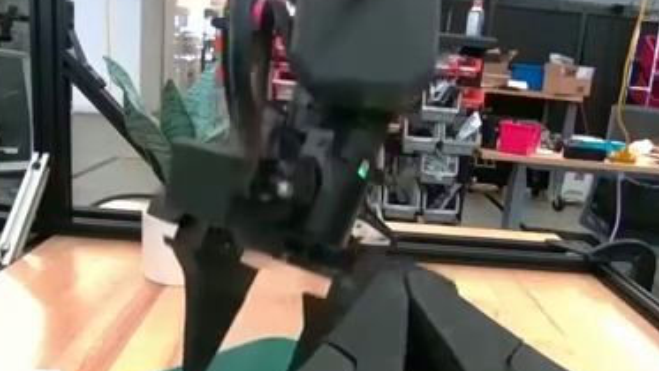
Measured from the camera, the surface at (541, 214) is 11.4 feet away.
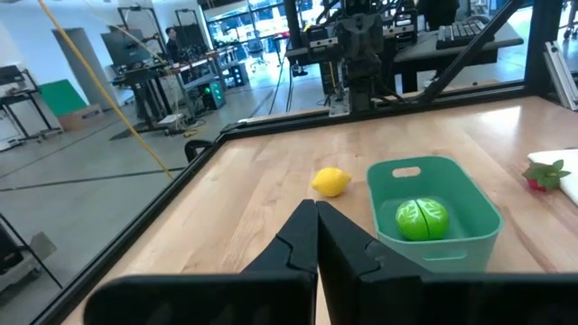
Measured from the camera, the surface at (66, 22) is 14.8 feet away.
